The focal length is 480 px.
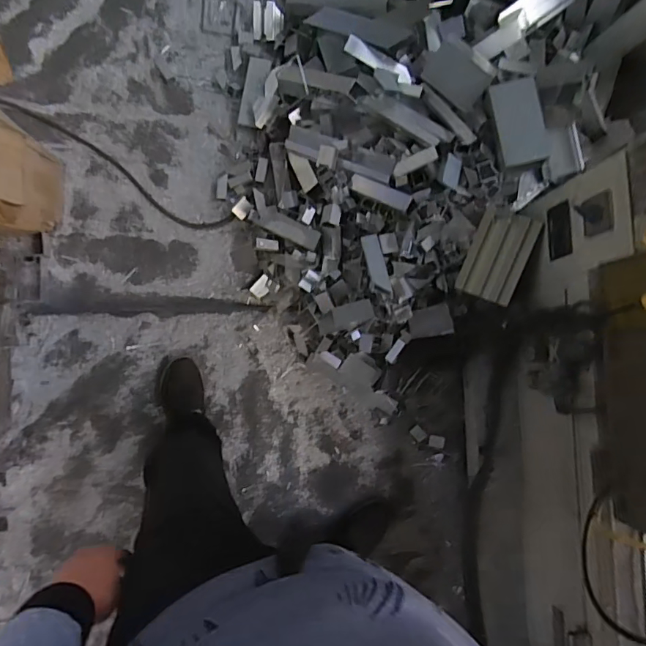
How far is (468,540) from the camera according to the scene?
1.263 meters

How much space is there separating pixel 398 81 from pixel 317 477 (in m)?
1.072

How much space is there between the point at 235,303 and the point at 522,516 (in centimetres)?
92.0

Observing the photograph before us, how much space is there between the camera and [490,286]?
3.721 feet

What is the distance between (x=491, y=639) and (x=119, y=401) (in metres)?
1.101

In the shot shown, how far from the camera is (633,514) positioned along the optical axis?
0.796 meters

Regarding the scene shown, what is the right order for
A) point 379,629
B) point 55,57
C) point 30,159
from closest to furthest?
point 379,629 → point 30,159 → point 55,57

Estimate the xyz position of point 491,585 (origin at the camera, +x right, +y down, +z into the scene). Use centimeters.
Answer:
(42.2, 65.9, 121.6)

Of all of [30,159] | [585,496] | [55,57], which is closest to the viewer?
[585,496]

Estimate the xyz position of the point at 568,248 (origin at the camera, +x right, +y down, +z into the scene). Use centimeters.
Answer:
(53.3, -16.1, 105.2)

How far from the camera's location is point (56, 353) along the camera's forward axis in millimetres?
1211

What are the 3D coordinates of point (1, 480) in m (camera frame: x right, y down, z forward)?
(-0.760, 0.373, 1.146)

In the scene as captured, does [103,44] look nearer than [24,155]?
No

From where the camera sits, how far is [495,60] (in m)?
1.288

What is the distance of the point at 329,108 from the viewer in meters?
1.277

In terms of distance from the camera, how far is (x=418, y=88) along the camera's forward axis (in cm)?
126.5

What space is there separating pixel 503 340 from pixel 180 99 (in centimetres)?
107.2

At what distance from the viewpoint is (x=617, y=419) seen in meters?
0.839

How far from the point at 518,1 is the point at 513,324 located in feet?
2.881

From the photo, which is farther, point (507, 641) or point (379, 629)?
point (507, 641)

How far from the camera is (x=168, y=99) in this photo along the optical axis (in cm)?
132.9

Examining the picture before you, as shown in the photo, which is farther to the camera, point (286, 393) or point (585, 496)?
point (286, 393)

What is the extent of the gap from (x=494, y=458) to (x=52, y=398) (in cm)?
111.3
